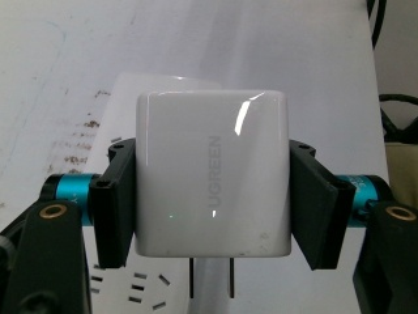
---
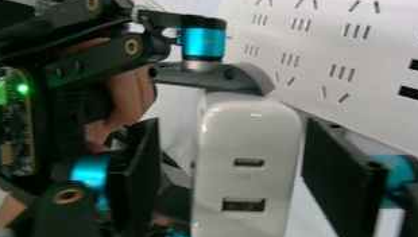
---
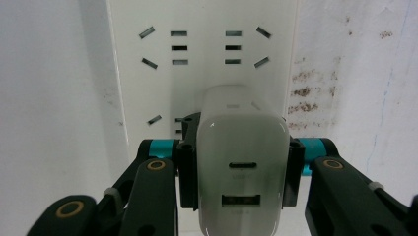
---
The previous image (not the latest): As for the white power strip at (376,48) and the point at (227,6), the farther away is the point at (227,6).
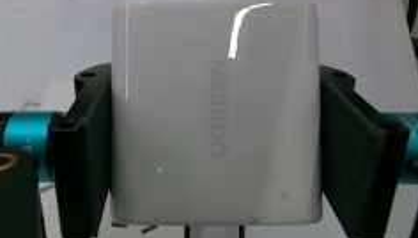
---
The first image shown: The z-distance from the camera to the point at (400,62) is 115.7 cm.
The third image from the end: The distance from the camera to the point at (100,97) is 16.2 cm.
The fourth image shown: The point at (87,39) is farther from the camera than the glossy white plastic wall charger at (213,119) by 18.2 cm.
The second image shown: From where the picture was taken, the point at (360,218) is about 8.3 cm away.
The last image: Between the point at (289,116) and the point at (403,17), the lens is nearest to the point at (289,116).
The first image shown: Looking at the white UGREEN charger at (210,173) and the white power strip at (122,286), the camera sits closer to the white UGREEN charger.
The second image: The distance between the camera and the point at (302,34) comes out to 20.5 cm.
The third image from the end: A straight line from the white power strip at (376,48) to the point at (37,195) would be 18.2 cm long.
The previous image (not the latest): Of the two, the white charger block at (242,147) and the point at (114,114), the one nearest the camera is the white charger block at (242,147).
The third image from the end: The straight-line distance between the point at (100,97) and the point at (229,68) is 10.9 cm.
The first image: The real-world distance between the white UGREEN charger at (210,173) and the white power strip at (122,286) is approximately 11.9 cm.
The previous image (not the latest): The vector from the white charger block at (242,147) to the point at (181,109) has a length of 5.0 cm.
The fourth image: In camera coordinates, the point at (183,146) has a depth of 7.9 cm.
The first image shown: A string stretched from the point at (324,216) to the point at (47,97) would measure 26.1 cm.
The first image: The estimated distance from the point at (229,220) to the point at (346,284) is 15.4 cm.
